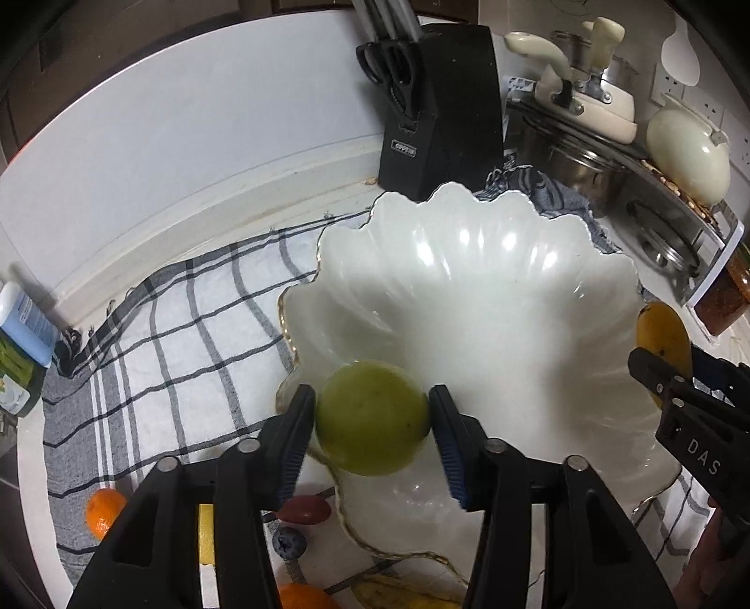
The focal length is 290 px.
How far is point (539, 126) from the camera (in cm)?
29.4
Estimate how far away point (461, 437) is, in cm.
7.9
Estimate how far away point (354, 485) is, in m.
0.111
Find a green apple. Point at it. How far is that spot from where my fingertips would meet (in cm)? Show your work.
Where the fingertips would meet: pixel (370, 393), depth ≈ 13.1 cm
Green apple: pixel (371, 411), depth ≈ 9.1 cm
Ahead = object depth - fingertip depth = 9.1 - 13.1 = -4.0 cm
Right of the fingertips ≈ 0.0 cm
Down from the fingertips ≈ -0.4 cm
Straight-line distance = √(ahead² + right² + down²) = √((-4.0)² + 0.0² + (-0.4)²) = 4.0 cm
